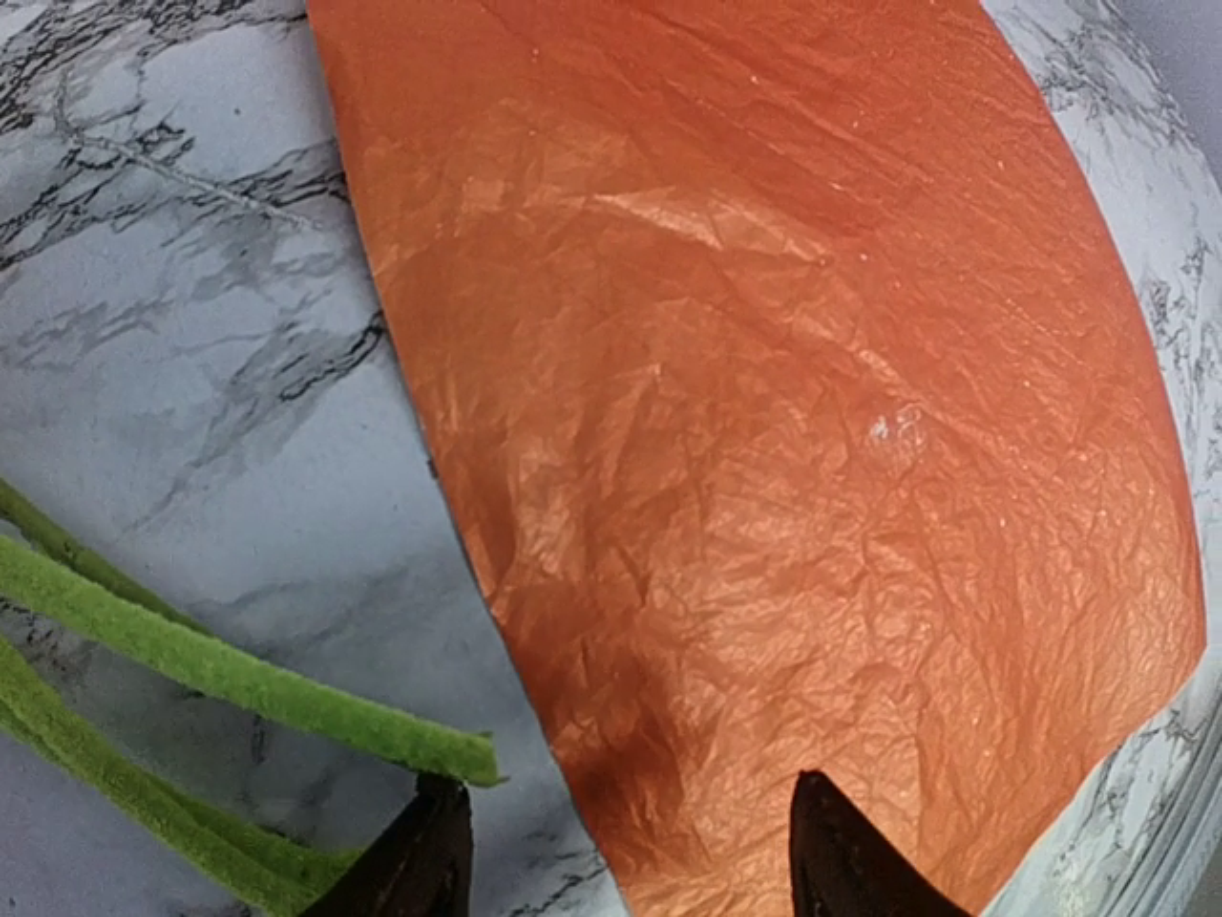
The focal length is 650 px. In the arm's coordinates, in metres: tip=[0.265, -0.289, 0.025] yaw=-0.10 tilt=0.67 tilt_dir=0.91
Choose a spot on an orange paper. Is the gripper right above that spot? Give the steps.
Orange paper: pixel (774, 344)
Going straight down, the gripper lands at: (593, 774)
Error right in the image ≈ 0.041 m
Error up in the image ≈ 0.083 m
Image right, in the arm's axes = (cos(yaw), sin(yaw)) = (cos(-0.10), sin(-0.10)) = (0.995, -0.100)
Image up, in the arm's axes = (-sin(yaw), cos(yaw)) = (0.100, 0.995)
Move = error right * image right + error up * image up = 0.041 * (0.995, -0.100) + 0.083 * (0.100, 0.995) = (0.049, 0.078) m
Target = tip + move = (0.265, -0.289) + (0.049, 0.078) = (0.314, -0.211) m
Length of the move = sqrt(0.049^2 + 0.078^2) = 0.092 m
Lined up (within 0.02 m)? 0.092 >= 0.02, so no
